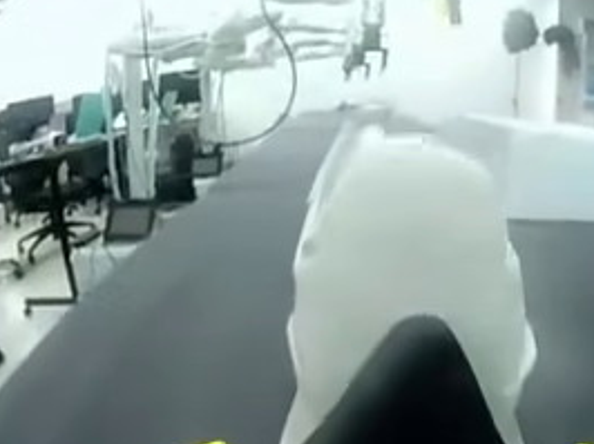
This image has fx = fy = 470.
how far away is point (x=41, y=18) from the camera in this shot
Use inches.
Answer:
155.7 inches.
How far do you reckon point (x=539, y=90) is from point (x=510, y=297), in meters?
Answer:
5.211 meters.
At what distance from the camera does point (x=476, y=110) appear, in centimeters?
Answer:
454.9 centimeters.
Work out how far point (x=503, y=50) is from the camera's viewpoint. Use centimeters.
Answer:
438.3 centimeters.
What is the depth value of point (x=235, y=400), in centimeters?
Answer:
20.8 centimeters.
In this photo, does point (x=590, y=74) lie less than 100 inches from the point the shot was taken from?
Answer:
No.
